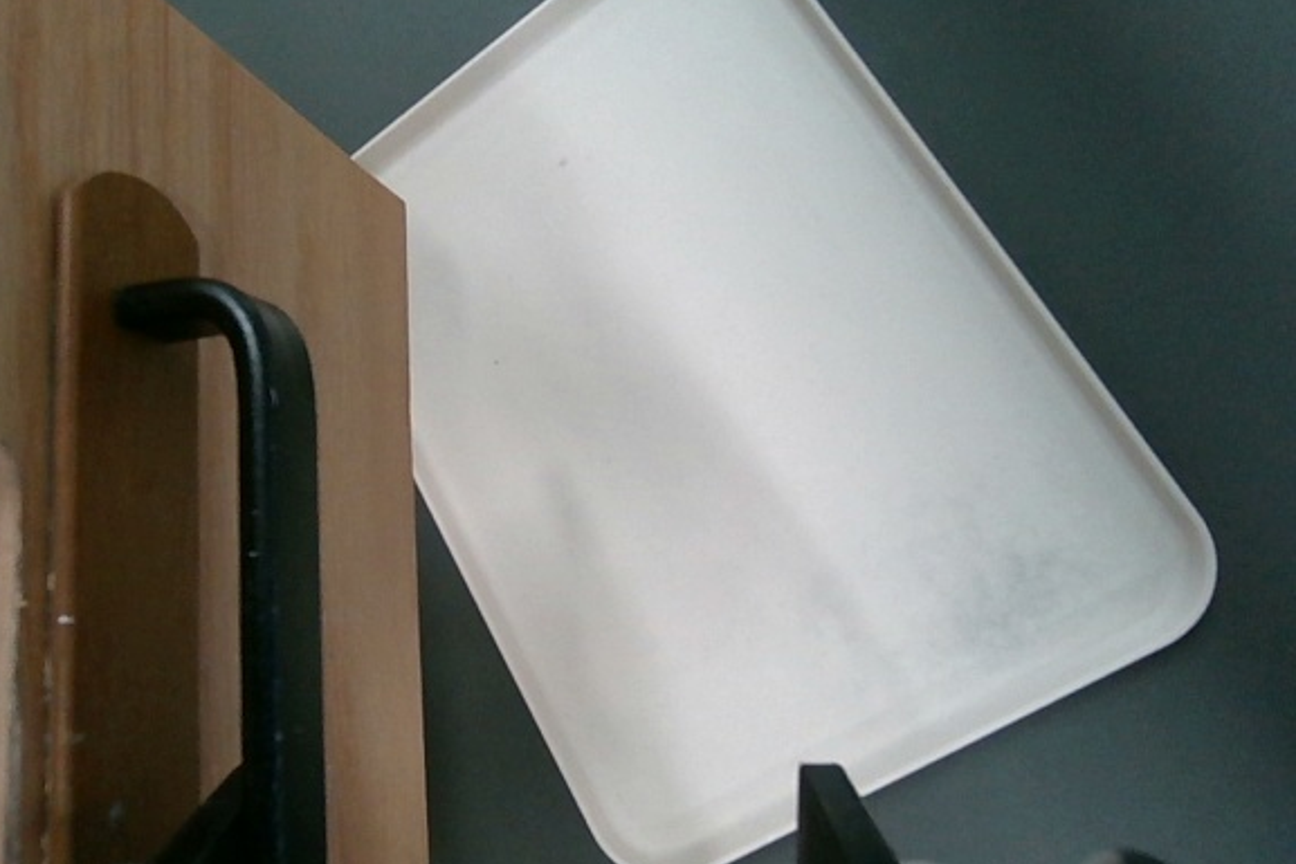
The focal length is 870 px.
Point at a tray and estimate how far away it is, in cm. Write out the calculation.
Pixel: (785, 488)
Edges: (439, 521), (995, 243)
Span in the image = √((995 - 439)² + (521 - 243)²) = 622 px
Physical span ≈ 27.4 cm
Distance = focal length × physical span / span in the image = 870 × 27.4 / 622 = 38.3 cm
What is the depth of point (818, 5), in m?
0.380
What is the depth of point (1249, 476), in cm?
32.0
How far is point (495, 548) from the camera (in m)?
0.413
